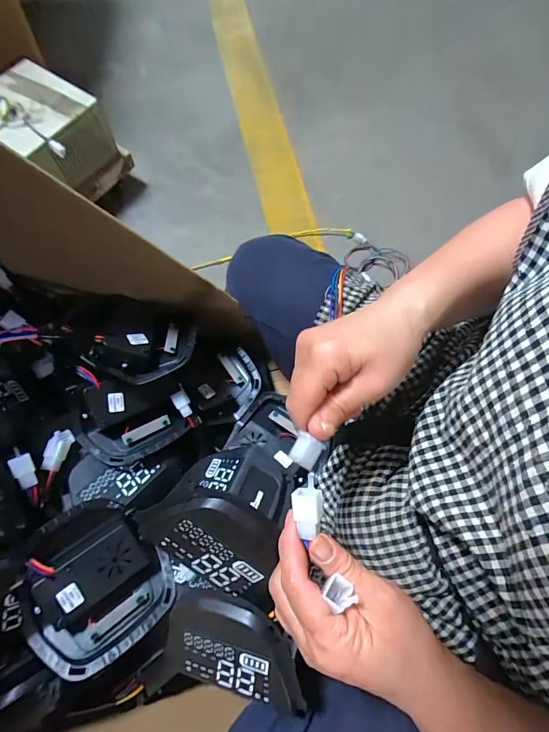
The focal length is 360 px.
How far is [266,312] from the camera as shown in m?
0.451

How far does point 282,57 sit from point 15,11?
0.776 metres

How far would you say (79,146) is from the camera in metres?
0.849

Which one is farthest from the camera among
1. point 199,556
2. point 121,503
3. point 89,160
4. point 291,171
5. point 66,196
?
point 291,171

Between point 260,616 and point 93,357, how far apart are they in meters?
0.291

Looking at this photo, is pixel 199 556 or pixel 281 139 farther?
pixel 281 139

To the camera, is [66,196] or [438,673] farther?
[66,196]

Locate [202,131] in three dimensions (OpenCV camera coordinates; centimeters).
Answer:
(-24.6, -80.2, 126.5)

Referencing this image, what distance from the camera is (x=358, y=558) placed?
0.306 m

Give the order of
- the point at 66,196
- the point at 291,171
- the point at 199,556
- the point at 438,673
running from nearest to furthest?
the point at 438,673 → the point at 199,556 → the point at 66,196 → the point at 291,171

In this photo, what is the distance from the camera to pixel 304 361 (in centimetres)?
24.2

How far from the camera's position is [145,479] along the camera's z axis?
1.325 ft

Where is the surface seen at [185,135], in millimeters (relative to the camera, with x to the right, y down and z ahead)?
(-307, -790, 1269)

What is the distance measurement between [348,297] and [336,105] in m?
0.931

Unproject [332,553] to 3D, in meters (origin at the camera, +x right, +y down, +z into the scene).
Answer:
(0.038, 0.123, 0.237)

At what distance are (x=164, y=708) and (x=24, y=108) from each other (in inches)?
42.29

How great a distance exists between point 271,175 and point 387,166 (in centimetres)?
52.3

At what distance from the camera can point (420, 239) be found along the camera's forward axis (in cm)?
186.8

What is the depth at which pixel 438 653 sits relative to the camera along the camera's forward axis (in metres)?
0.217

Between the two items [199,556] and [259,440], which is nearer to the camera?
[199,556]

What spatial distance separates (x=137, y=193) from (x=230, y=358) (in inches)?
31.81

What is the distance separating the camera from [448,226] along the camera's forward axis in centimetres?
177.0

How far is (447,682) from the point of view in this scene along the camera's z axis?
0.690 feet
